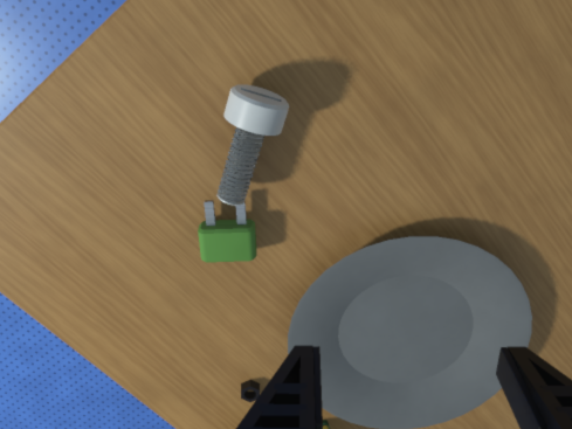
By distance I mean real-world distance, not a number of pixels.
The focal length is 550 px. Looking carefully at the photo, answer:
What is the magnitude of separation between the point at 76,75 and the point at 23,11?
713 millimetres

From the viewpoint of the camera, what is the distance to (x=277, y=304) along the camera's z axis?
0.438 meters

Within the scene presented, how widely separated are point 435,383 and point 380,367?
50mm

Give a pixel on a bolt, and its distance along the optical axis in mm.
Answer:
(252, 122), 331 mm

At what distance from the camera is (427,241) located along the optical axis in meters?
0.395

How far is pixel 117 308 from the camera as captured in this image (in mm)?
437

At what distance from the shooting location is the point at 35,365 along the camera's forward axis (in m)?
1.294

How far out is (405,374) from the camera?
468 mm

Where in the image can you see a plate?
(411, 331)

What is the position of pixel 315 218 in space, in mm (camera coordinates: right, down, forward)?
(22, 3, 404)

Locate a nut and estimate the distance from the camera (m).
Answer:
(249,387), 0.466 m

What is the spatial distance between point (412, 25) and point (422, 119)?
0.206 feet

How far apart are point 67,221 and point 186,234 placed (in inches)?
3.40

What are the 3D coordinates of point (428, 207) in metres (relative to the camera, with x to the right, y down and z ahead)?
(0.104, -0.005, 0.401)

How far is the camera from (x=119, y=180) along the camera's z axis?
38.8 cm

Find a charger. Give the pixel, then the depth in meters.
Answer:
(227,236), 0.389 meters

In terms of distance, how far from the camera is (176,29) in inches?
13.49

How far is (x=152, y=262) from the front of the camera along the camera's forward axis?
41.9cm
